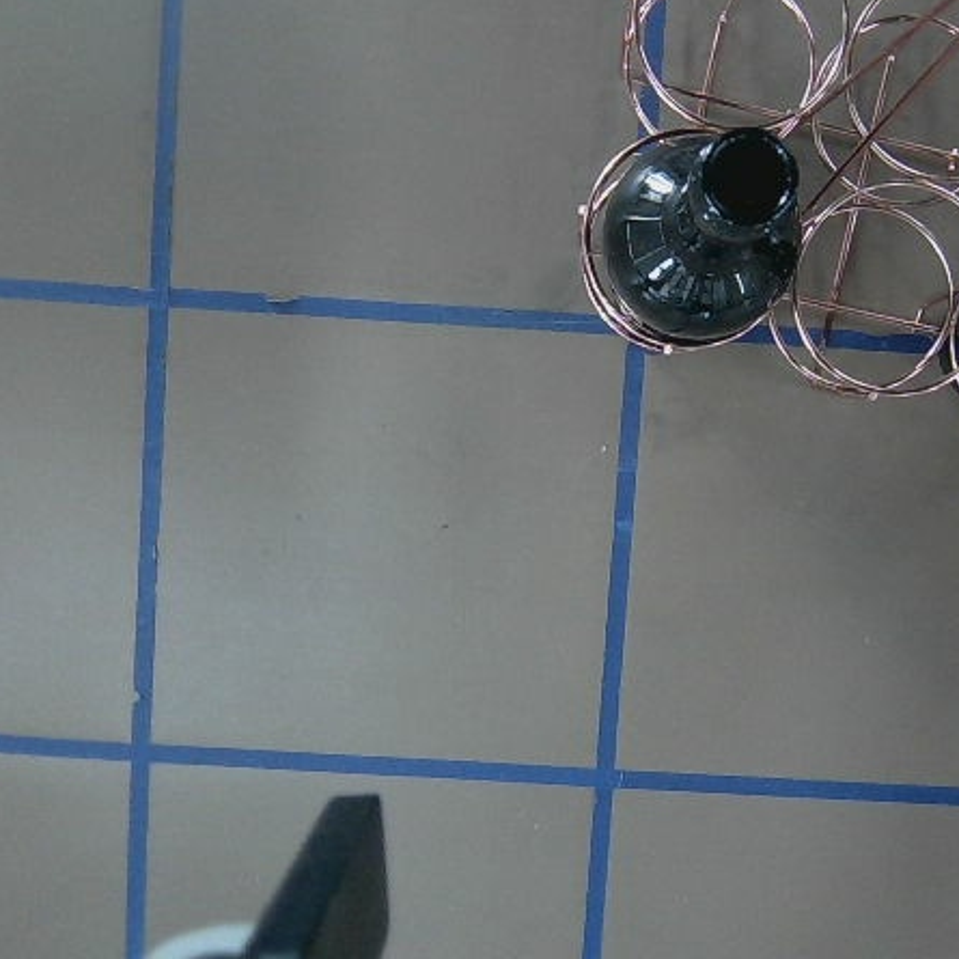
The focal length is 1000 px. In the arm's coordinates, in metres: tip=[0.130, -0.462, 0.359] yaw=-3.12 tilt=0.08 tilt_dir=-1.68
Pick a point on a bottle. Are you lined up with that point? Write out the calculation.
Bottle: pixel (701, 216)
Spot straight below the gripper: (627, 543)
Gap right in the picture ≈ 0.016 m
Gap up in the picture ≈ 0.117 m
Picture right, in the arm's axes = (cos(yaw), sin(yaw)) = (cos(-3.12), sin(-3.12)) = (-1.000, -0.022)
Picture up, in the arm's axes = (-sin(yaw), cos(yaw)) = (0.022, -1.000)
Move = gap right · picture right + gap up · picture up = 0.016 · (-1.000, -0.022) + 0.117 · (0.022, -1.000) = (-0.013, -0.117) m
Target = tip + move = (0.130, -0.462) + (-0.013, -0.117) = (0.117, -0.579) m
Length of the move = √((-0.013)² + (-0.117)²) = 0.118 m
Lined up (within 0.02 m)? 0.118 ≥ 0.02, so no
